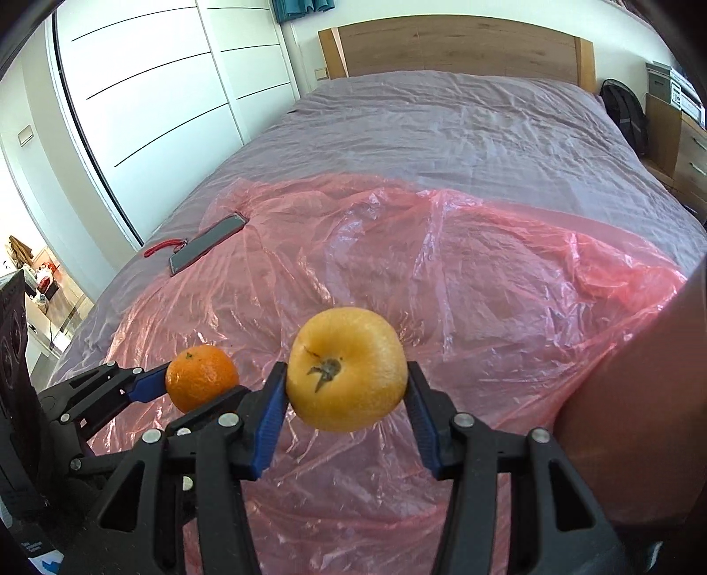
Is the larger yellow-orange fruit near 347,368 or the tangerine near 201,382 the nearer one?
The nearer one is the larger yellow-orange fruit.
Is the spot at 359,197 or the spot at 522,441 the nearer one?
The nearer one is the spot at 522,441.
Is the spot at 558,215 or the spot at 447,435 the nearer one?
The nearer one is the spot at 447,435.
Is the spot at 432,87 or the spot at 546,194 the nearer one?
The nearer one is the spot at 546,194.
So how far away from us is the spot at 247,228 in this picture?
370 mm from the camera.
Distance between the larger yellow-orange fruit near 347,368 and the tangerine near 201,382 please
Straight line: 83 mm.
